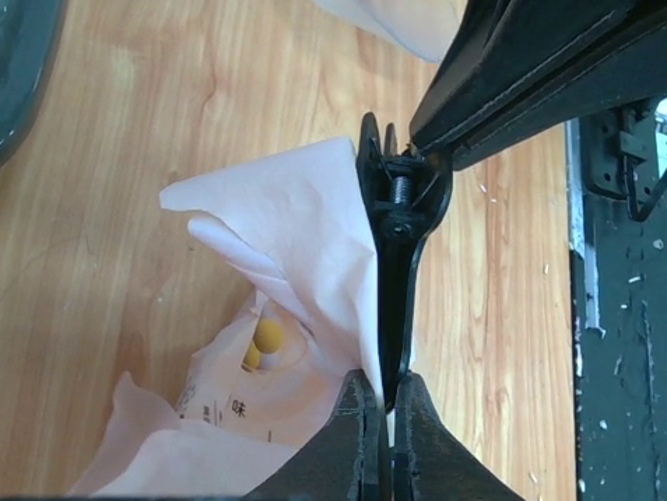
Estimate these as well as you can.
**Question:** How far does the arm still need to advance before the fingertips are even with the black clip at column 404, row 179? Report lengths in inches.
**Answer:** 1.6in

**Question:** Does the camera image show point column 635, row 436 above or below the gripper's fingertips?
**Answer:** below

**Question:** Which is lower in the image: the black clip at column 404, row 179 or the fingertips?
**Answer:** the fingertips

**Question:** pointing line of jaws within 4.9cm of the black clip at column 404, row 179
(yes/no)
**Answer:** yes

